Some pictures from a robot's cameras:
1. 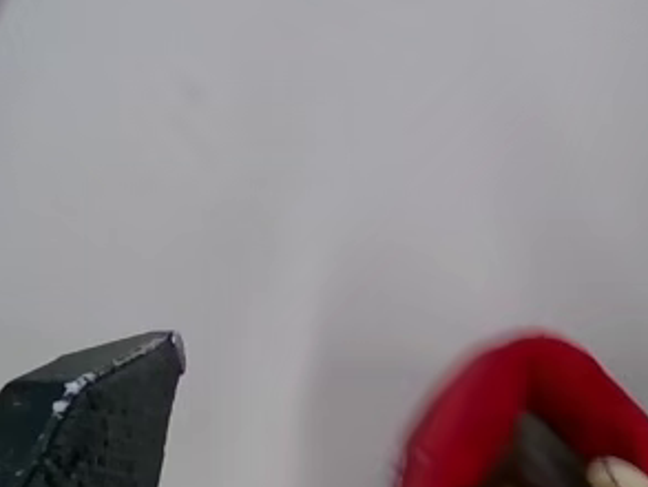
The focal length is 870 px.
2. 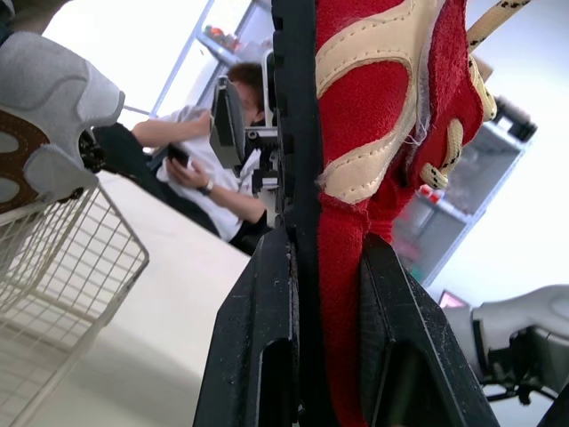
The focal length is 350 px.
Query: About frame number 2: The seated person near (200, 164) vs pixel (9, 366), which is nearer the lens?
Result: Pixel (9, 366)
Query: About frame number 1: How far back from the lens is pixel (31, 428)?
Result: Approximately 0.070 meters
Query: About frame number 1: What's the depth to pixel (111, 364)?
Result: Approximately 0.082 meters
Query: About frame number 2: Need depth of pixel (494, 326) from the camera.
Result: Approximately 0.289 meters
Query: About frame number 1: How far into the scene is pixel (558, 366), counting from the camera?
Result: Approximately 0.179 meters
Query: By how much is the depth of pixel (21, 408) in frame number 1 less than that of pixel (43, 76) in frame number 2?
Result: 0.093 meters
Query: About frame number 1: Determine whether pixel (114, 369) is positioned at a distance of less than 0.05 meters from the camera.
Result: No
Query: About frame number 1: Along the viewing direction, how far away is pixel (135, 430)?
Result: Approximately 0.085 meters
